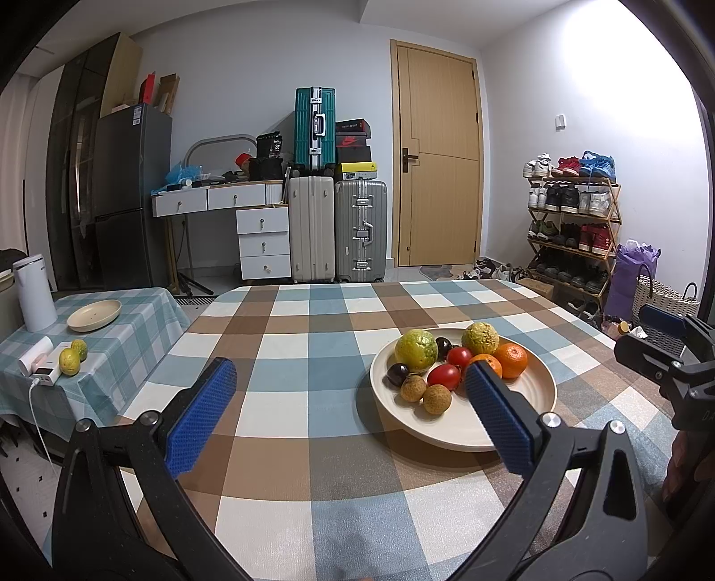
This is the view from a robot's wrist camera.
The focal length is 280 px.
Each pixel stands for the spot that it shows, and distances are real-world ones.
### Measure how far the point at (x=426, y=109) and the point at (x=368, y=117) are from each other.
68.1 centimeters

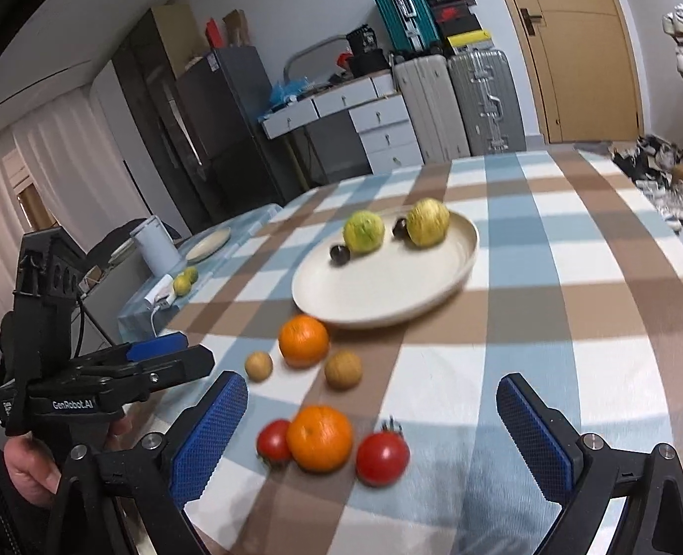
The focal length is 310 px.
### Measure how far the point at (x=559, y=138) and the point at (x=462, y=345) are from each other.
253.2 centimeters

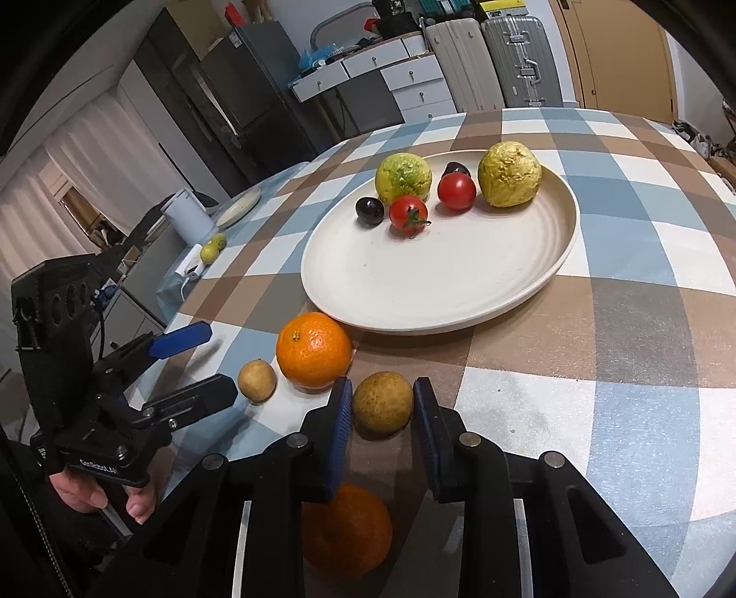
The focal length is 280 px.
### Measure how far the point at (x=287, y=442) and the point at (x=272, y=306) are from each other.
18.4 centimeters

